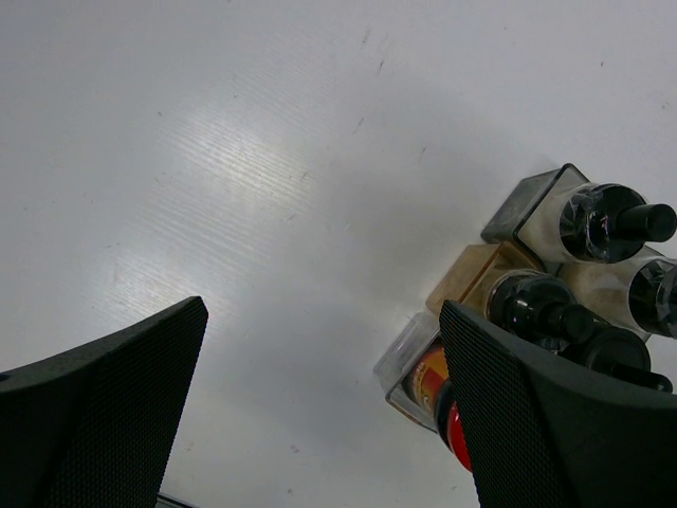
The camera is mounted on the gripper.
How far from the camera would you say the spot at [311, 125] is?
36.1 centimeters

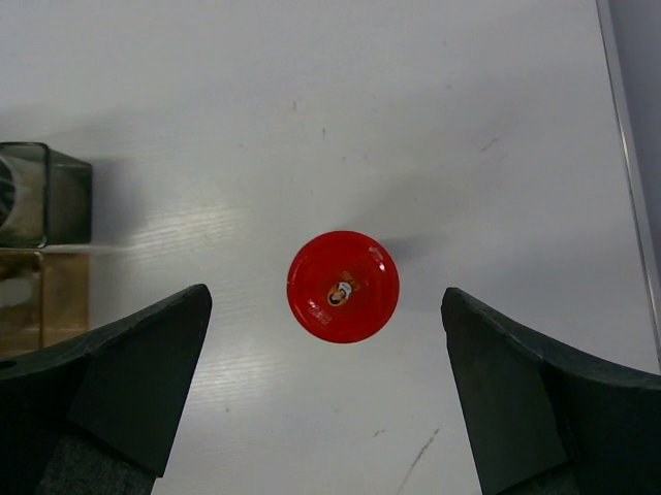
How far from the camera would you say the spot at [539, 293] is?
37.0 centimeters

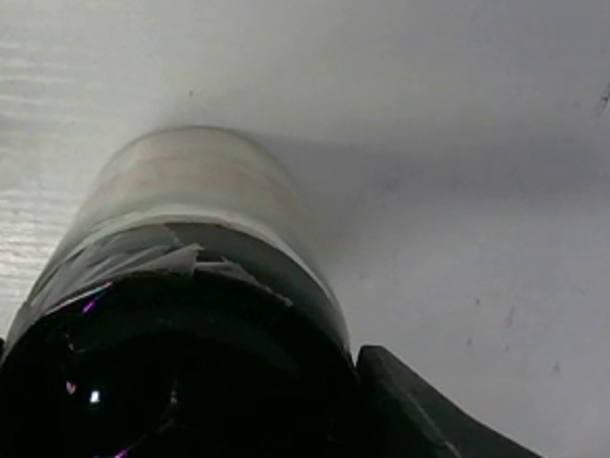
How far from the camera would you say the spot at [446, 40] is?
22.1 centimeters

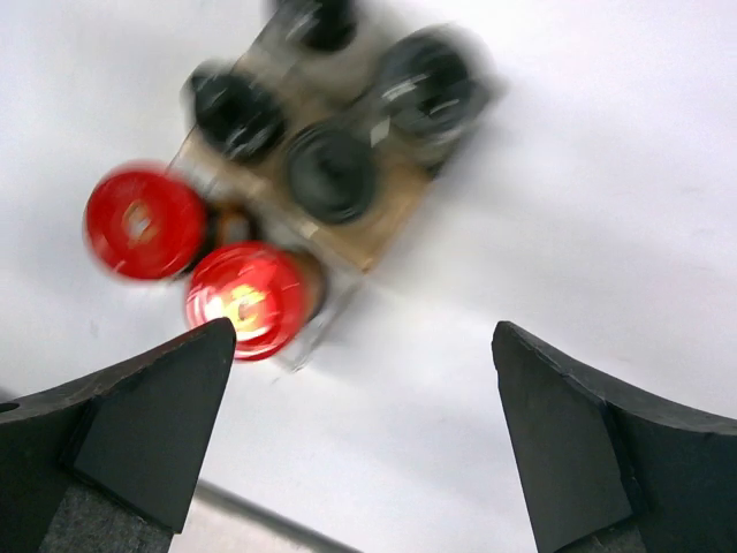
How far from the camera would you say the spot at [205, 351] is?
12.8 centimeters

